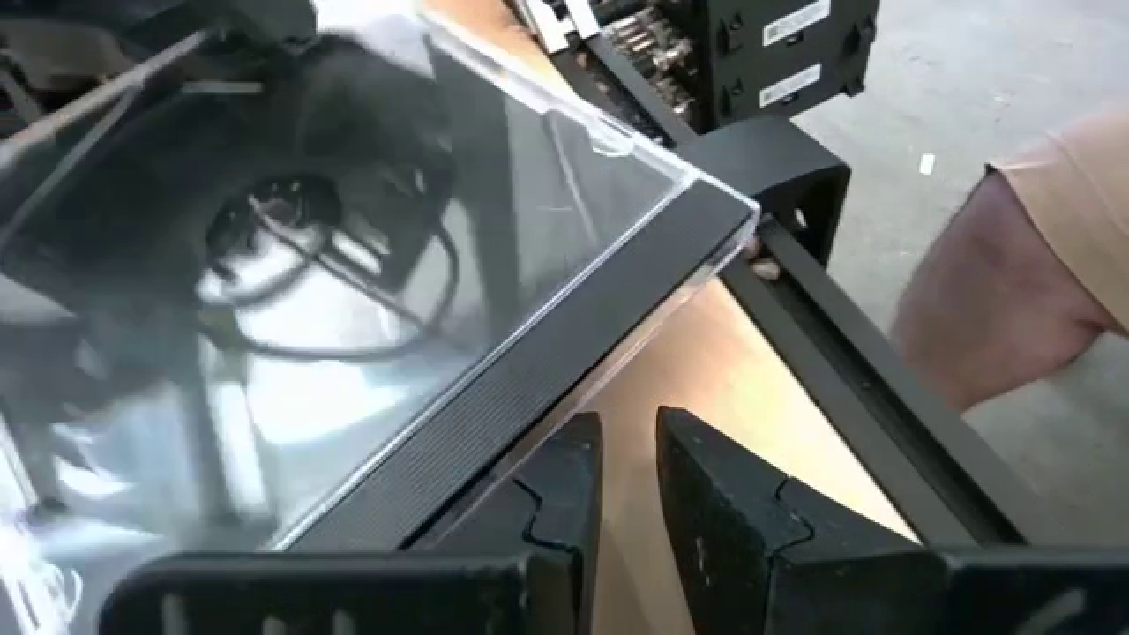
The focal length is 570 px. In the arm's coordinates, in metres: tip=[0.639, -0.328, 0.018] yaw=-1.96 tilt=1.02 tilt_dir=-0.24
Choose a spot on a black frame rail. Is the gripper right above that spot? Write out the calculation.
Black frame rail: at (847, 336)
Where the gripper would land: (627, 436)
Offset right in the image ≈ 0.046 m
Offset up in the image ≈ 0.017 m
Image right, in the arm's axes = (cos(yaw), sin(yaw)) = (cos(-1.96), sin(-1.96)) = (-0.379, -0.925)
Image up, in the arm's axes = (-sin(yaw), cos(yaw)) = (0.925, -0.379)
Move = offset right × image right + offset up × image up = 0.046 × (-0.379, -0.925) + 0.017 × (0.925, -0.379) = (-0.002, -0.049) m
New position = tip + move = (0.639, -0.328) + (-0.002, -0.049) = (0.637, -0.377) m
Distance to move = √((-0.002)² + (-0.049)²) = 0.049 m
Lined up (within 0.02 m)? 0.049 ≥ 0.02, so no
